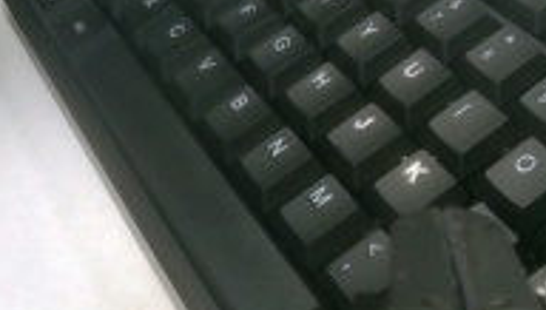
**Question:** Does the camera see point (220, 157) at a greater distance than point (501, 203)? True or false?
**Answer:** True.

**Question:** Does the camera see point (422, 251) at a greater distance than point (408, 126)? True or false?
**Answer:** False.

**Question:** Does the camera see the keyboard near (382, 89) at a greater distance than point (29, 300)? True or false?
**Answer:** False.

**Question:** Does the camera see point (274, 300) at a greater distance than point (180, 120)? True or false?
**Answer:** False.

**Question:** How far apart are the keyboard near (382, 89) and point (220, 157) in real space, point to point?
**Answer:** roughly 4.4 centimetres

